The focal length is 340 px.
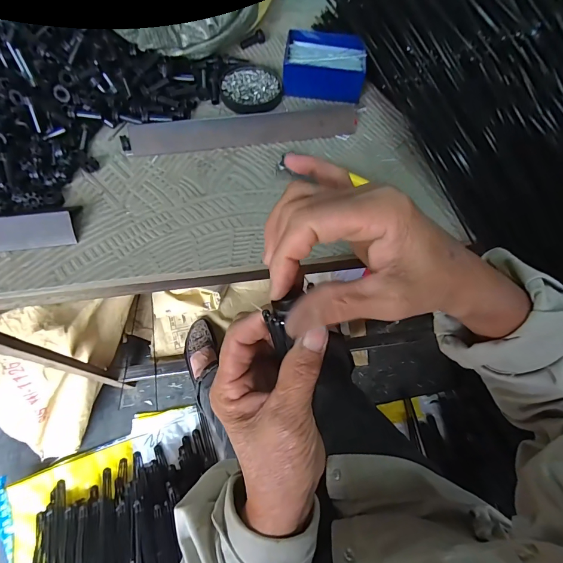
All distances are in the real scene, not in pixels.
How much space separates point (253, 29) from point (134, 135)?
27.1cm

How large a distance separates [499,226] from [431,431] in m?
0.86

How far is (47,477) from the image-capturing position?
947 millimetres

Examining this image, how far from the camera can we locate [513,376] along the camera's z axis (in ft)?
0.78

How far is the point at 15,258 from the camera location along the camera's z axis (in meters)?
0.36

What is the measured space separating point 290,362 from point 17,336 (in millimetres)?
685

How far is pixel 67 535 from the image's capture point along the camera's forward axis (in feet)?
2.85

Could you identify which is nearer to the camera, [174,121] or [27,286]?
[27,286]

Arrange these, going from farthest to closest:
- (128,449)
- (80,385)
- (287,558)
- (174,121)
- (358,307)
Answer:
1. (128,449)
2. (80,385)
3. (174,121)
4. (287,558)
5. (358,307)

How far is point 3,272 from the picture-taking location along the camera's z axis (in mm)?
350

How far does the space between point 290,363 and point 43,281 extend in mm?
301

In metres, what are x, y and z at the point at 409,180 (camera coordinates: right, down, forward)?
(0.161, -0.128, 0.428)

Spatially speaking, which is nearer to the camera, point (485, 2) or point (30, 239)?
point (30, 239)

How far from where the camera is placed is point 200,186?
40.5 centimetres

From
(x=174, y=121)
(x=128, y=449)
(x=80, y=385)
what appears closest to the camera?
(x=174, y=121)

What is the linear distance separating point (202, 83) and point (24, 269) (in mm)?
324

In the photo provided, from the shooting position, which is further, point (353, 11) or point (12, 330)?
point (12, 330)

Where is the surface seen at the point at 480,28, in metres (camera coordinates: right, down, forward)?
(0.248, -0.315, 0.421)

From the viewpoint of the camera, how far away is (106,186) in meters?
0.40

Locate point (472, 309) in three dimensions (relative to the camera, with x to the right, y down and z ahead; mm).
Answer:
(107, 16, 190)

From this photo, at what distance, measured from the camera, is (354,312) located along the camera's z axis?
0.515ft

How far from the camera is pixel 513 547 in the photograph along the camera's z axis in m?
0.23

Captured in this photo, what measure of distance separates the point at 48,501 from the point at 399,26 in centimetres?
133.6
